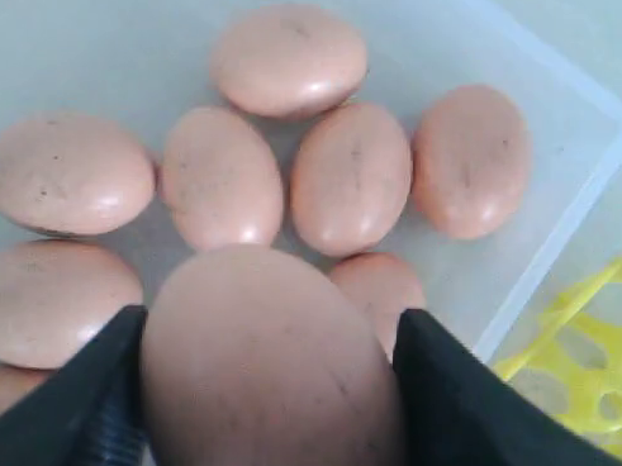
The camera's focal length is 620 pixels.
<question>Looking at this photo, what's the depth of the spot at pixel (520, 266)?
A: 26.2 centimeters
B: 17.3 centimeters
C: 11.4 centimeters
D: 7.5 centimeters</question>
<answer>A</answer>
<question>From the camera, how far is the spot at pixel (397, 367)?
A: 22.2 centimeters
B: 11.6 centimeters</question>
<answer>B</answer>
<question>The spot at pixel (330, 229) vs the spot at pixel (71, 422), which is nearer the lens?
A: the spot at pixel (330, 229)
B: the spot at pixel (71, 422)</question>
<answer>B</answer>
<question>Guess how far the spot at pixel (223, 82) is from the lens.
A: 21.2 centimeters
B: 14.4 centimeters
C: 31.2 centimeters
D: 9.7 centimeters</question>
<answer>A</answer>
